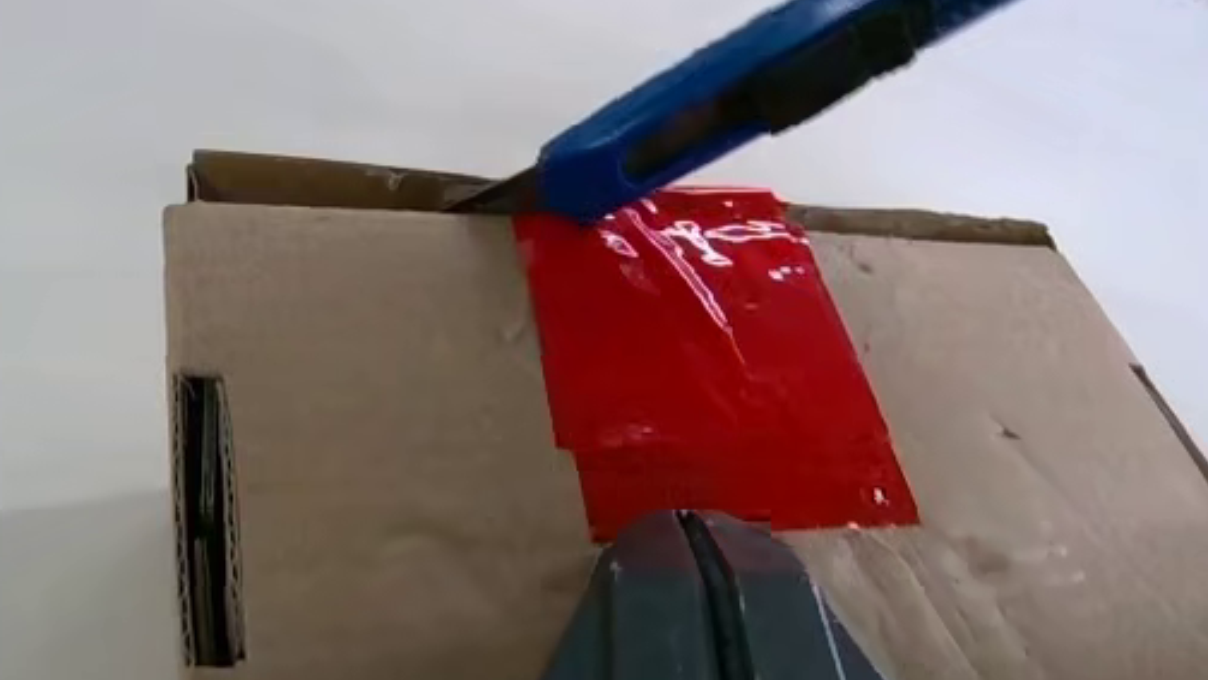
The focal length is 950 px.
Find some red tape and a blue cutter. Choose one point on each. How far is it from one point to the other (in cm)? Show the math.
Red tape: pixel (704, 380), depth ≈ 12.4 cm
Blue cutter: pixel (860, 25), depth ≈ 10.9 cm
Difference across the image ≈ 4.4 cm
Depth difference = 12.4 - 10.9 = 1.5 cm
Total distance = sqrt(difference across the image^2 + depth difference^2) = sqrt(4.4^2 + 1.5^2) = 4.6 cm
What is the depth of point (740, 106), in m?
0.121
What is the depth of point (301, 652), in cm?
9.1
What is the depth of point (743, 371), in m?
0.127
